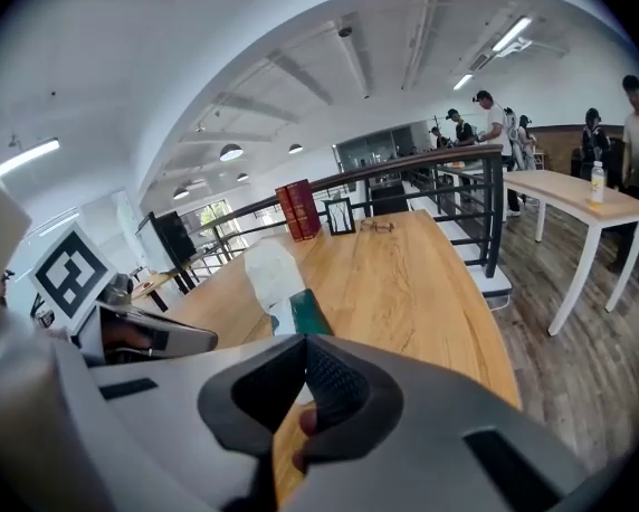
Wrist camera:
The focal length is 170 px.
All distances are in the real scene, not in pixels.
The distance separating point column 192, row 186 and point column 284, row 164 is roughly 326 cm.
The camera sees point column 192, row 186 at a depth of 446 cm.
The vector from point column 333, row 163 to point column 359, row 113 has a length of 187 cm.
Going straight from point column 465, row 239 to point column 393, row 305 covers 104 cm.
The depth at point column 284, row 164 is 561 cm.
From the lens, point column 332, row 181 is about 105 cm away.
From where the picture was taken, point column 333, row 163 is about 553 cm away.
